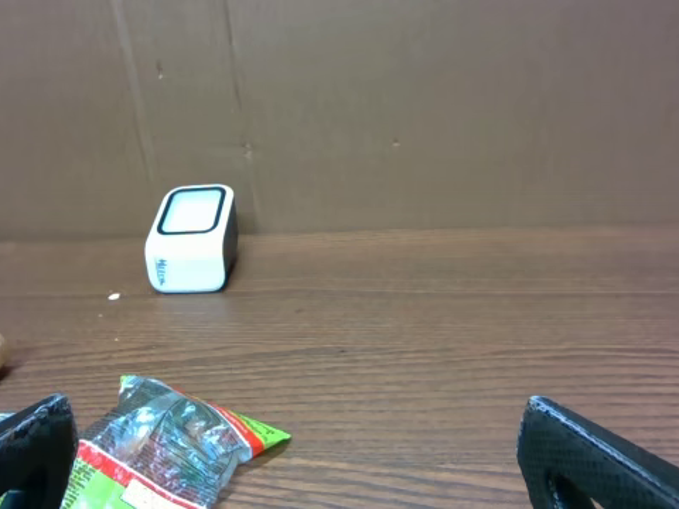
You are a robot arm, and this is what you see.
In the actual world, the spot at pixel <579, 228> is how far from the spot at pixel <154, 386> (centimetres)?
The distance separating the spot at pixel <579, 228> and the spot at pixel <154, 386> is roughly 53.9 cm.
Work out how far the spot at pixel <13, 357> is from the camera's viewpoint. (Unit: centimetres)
The estimated depth of the spot at pixel <13, 357> from the camera is 41.2 cm.
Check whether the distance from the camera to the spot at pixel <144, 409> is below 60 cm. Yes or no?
Yes
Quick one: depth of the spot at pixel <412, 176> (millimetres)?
The spot at pixel <412, 176> has a depth from the camera of 607 mm.
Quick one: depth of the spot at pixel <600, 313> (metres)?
Measured from the camera, the spot at pixel <600, 313> is 0.443 m away.
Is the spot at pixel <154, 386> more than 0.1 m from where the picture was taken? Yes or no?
Yes
